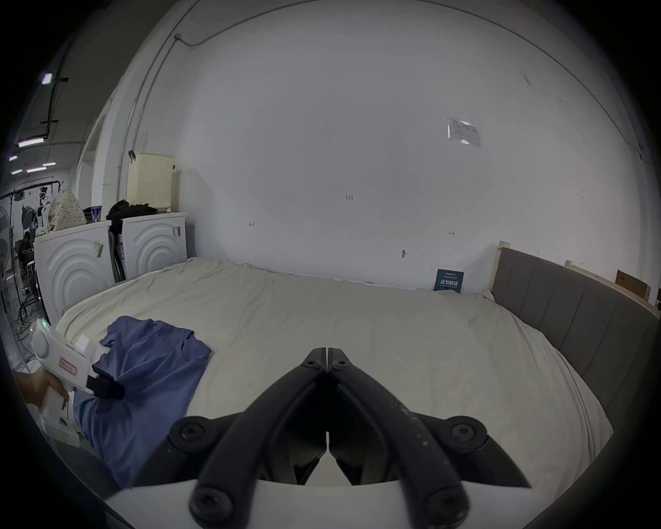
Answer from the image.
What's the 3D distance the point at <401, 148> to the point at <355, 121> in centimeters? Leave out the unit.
31.8
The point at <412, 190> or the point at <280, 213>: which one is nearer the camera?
point at <412, 190>
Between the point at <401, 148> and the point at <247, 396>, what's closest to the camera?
point at <247, 396>
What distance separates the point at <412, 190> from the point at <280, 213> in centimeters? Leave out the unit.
80.3
